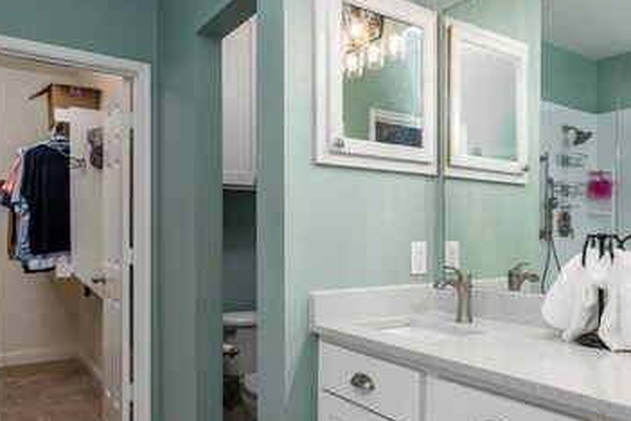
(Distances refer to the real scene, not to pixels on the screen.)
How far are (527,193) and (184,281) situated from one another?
1.63 m

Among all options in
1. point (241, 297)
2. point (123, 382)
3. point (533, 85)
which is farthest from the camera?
point (241, 297)

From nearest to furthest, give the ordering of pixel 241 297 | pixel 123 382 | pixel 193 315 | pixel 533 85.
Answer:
pixel 533 85
pixel 193 315
pixel 123 382
pixel 241 297

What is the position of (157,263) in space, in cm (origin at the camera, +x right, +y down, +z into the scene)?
(-82, 29, 296)

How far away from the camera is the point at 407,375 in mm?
1374

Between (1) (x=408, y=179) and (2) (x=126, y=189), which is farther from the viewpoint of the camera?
(2) (x=126, y=189)

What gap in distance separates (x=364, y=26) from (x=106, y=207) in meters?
2.00

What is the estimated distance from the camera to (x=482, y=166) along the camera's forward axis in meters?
2.01

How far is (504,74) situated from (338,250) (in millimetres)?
878

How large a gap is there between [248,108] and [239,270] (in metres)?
1.04

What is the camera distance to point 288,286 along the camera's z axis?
68.7 inches

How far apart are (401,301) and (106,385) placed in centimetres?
219

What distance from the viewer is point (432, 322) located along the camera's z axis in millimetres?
1858

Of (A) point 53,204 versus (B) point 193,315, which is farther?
(A) point 53,204

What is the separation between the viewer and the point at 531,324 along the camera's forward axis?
172cm

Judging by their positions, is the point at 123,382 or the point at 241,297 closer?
the point at 123,382

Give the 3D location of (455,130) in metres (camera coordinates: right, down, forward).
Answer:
(0.56, -0.31, 2.10)

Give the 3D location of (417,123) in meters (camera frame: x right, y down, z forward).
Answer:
(0.40, -0.33, 2.08)

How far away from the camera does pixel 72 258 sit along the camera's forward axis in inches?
156

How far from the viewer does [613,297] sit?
1.33 metres

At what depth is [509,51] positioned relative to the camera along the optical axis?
6.24 feet

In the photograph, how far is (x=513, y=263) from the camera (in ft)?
6.05

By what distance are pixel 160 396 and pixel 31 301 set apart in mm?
2736
